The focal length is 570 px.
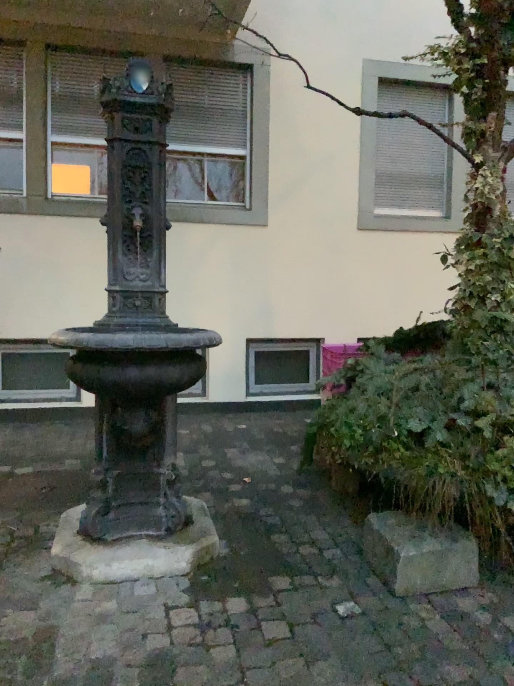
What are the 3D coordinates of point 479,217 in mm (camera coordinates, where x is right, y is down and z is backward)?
(1238, -656, -3164)

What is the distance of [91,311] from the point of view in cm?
486

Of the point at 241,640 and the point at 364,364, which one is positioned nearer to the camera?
the point at 241,640

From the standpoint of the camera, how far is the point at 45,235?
476cm

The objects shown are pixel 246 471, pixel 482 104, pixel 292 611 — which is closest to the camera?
pixel 292 611

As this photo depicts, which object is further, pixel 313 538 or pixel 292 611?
pixel 313 538

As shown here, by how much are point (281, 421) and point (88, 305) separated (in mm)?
1910

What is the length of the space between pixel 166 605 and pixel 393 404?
138 centimetres

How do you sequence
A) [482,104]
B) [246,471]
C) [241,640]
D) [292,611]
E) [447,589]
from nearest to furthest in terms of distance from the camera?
[241,640]
[292,611]
[447,589]
[482,104]
[246,471]

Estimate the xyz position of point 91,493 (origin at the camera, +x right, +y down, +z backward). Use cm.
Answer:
(-73, 70, -253)

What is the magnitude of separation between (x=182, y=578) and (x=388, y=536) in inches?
34.1

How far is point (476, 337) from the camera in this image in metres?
2.94

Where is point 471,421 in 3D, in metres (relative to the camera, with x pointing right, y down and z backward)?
(0.94, 0.37, -2.49)

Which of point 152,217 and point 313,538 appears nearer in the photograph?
point 152,217

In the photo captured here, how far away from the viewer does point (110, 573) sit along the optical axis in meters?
2.31

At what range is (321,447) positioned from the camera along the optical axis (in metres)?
3.24

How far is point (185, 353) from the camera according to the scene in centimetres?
211

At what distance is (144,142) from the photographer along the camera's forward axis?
2.51m

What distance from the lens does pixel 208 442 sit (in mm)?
4180

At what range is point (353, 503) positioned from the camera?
312 centimetres

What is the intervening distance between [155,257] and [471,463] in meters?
1.62

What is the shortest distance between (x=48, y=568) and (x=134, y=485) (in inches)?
18.6

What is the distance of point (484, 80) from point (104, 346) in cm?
240
